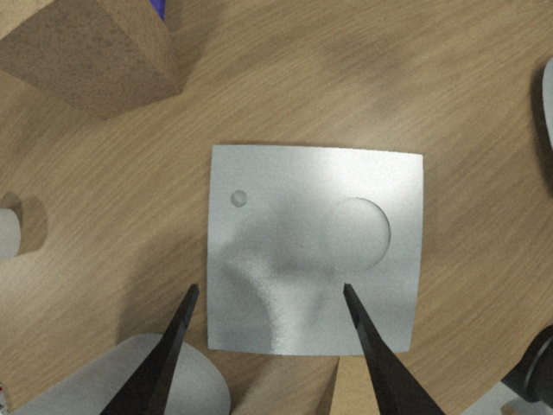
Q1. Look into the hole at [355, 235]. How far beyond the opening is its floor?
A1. ~0.004 metres

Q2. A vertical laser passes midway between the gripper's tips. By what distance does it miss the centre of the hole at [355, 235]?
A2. ~0.063 metres

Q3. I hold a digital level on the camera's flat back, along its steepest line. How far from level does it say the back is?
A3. ~3°

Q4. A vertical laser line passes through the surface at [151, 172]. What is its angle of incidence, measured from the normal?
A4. ~0°

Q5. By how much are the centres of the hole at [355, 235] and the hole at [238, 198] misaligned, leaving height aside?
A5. ~0.083 metres

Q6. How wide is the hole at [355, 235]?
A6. ~0.052 metres

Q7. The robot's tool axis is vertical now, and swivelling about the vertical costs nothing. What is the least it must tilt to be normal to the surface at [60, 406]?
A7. ~89°

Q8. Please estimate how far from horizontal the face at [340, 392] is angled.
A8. ~43°

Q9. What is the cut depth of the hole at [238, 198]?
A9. ~0.006 metres

